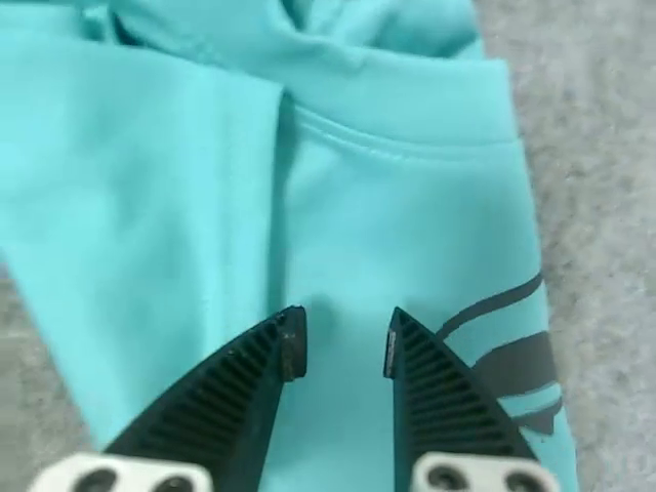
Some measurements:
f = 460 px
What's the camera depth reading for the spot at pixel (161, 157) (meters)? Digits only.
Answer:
0.122
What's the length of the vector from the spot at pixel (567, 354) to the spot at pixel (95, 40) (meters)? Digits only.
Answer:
0.171
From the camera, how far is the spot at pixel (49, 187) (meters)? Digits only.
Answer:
0.118
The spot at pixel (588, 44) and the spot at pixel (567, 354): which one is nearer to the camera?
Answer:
spot at pixel (588, 44)
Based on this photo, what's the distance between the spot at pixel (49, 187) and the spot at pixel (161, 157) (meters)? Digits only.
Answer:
0.028
